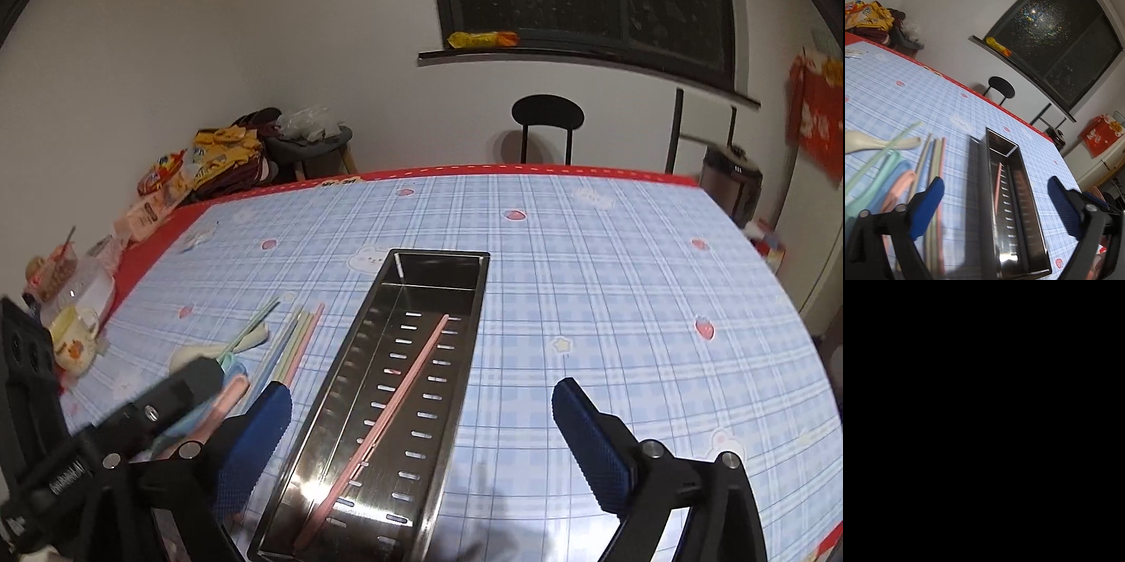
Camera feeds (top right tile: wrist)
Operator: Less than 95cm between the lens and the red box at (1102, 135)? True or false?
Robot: False
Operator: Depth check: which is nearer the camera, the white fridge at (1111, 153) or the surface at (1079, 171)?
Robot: white fridge at (1111, 153)
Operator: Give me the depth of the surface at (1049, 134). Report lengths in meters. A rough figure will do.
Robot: 1.37
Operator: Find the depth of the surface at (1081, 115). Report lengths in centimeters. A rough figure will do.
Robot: 162
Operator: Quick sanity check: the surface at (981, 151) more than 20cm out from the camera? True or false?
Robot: True
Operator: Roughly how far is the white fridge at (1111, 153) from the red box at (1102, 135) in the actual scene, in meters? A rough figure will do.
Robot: 0.30
